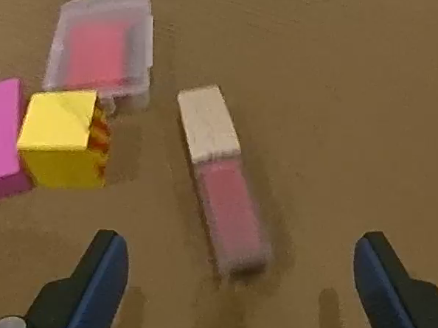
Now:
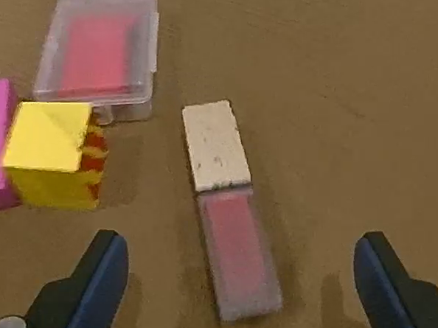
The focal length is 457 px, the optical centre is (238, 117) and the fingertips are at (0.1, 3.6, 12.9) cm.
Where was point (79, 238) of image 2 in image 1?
[83, 227]
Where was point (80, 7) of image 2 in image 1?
[80, 14]
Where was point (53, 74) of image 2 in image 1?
[59, 71]
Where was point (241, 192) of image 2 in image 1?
[233, 162]
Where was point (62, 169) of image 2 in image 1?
[73, 147]
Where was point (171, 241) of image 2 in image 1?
[172, 220]
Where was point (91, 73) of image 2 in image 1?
[94, 69]
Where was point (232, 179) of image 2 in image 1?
[224, 149]
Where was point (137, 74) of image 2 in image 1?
[135, 69]
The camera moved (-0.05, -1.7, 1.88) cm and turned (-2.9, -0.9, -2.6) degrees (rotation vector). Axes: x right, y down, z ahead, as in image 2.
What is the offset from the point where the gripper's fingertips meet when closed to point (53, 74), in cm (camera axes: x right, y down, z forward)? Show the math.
Same point in image 1: (59, 71)
Lens distortion: significant, but it mostly cancels in the depth
Corrected for the turn = (59, 71) rotated by (2.9, 0.9, 2.6) degrees = (69, 40)
Disparity in y = 40 - 74 = -34 px
Pixels from centre = 40 - 117 = -77 px
Depth = (focal length × move down - pixels from centre × move ahead) / disparity = (457 × (-1.7) - (-77) × 1.88) / (-34) = (-776.9 - (-144.76)) / (-34) = -632.14 / (-34) = 18.6 cm
Right of the camera ≈ -8.0 cm
Down from the camera ≈ -1.9 cm
From the fingertips = (right, down, depth) - fingertips = (-8.0, -1.9, 18.6) - (0.1, 3.6, 12.9) = (-8.1, -5.5, 5.7) cm
Between the fingers? no
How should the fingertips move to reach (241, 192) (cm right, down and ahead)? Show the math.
Same point in image 1: (233, 162)
Lens distortion: small
Corrected for the turn = (233, 162) rotated by (2.9, 0.9, 2.6) degrees = (239, 139)
Disparity in y = 139 - 192 = -53 px
Pixels from centre = 139 - 117 = 22 px
Depth = (focal length × move down - pixels from centre × move ahead) / disparity = (457 × (-1.7) - 22 × 1.88) / (-53) = (-776.9 - 41.36) / (-53) = -818.26 / (-53) = 15.4 cm
Right of the camera = (x - centre x) × depth / focal length = (241 - 238) × 15.4 / 457 = 0.1 cm
Down from the camera = (y - centre y) × depth / focal length = (192 - 117) × 15.4 / 457 = 2.5 cm
From the fingertips = (right, down, depth) - fingertips = (0.1, 2.5, 15.4) - (0.1, 3.6, 12.9) = (0.0, -1.1, 2.5) cm
Between the fingers? no
